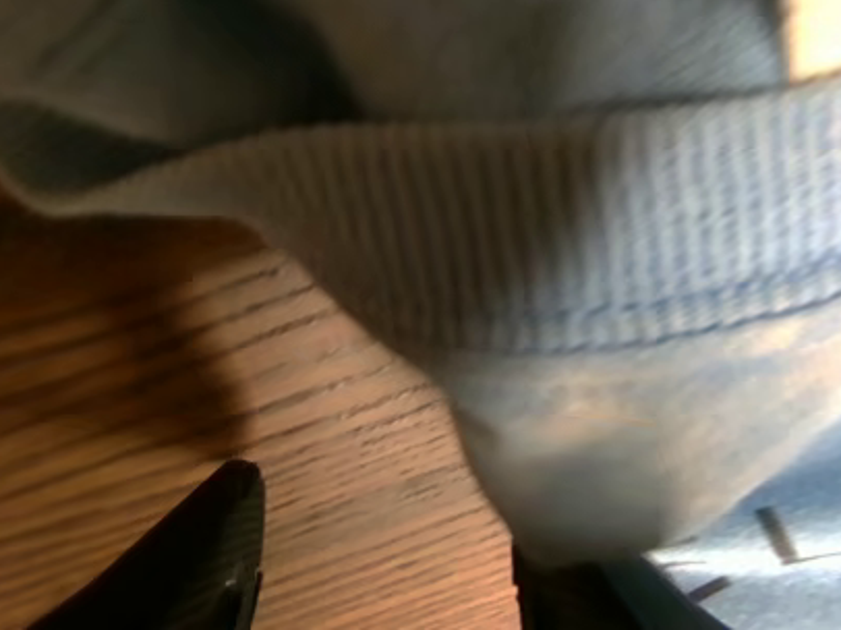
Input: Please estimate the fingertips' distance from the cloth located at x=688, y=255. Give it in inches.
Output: 2.3 in
